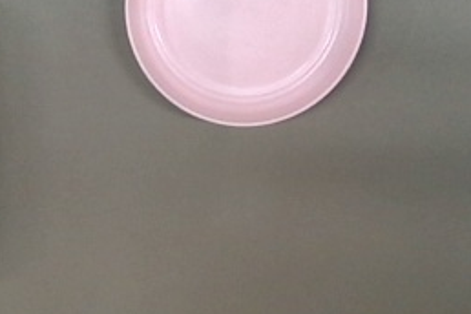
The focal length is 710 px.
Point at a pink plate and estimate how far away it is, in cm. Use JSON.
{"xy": [247, 2], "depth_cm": 60.6}
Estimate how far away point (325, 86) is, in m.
0.606
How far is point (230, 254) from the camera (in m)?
0.658
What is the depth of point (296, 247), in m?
0.652
